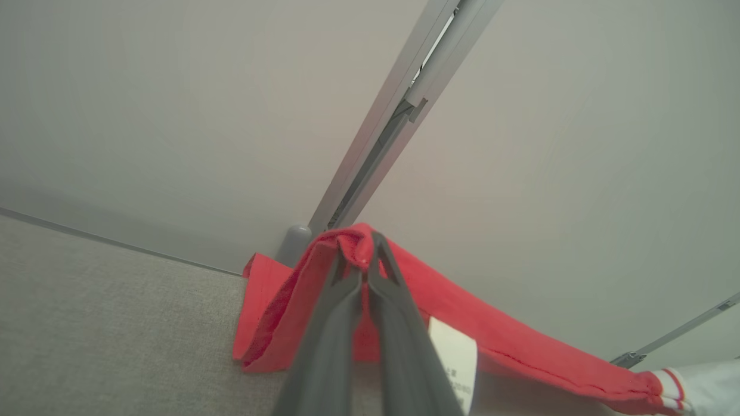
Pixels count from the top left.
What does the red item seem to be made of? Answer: Fabric
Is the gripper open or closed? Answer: Nearly closed, pinching the fabric
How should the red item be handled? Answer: Pinch a fold and lift gently
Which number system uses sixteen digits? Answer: Hexadecimal
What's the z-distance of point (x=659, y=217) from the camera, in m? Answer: 0.533 meters.
